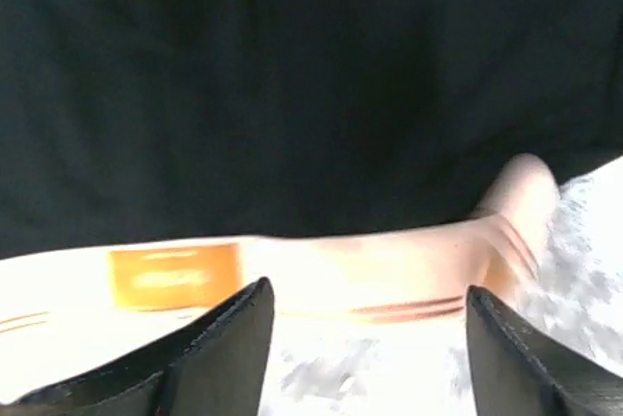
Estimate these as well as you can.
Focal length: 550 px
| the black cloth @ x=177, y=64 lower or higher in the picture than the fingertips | higher |
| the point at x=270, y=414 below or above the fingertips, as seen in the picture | below |
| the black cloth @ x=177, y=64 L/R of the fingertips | left |
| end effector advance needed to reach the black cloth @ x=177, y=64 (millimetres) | 86 |
